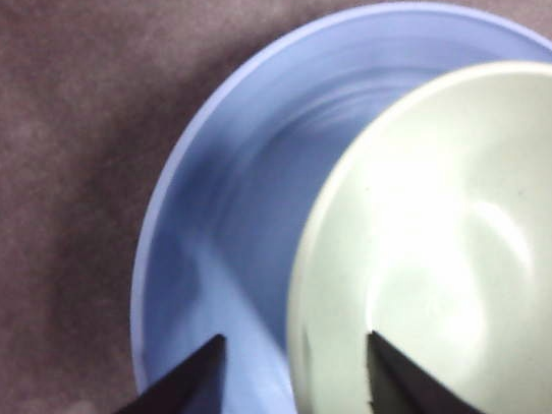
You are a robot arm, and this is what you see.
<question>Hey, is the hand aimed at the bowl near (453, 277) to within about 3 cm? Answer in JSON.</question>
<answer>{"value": false}</answer>
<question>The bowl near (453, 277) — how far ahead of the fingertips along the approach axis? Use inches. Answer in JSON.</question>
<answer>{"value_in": 1.9}</answer>
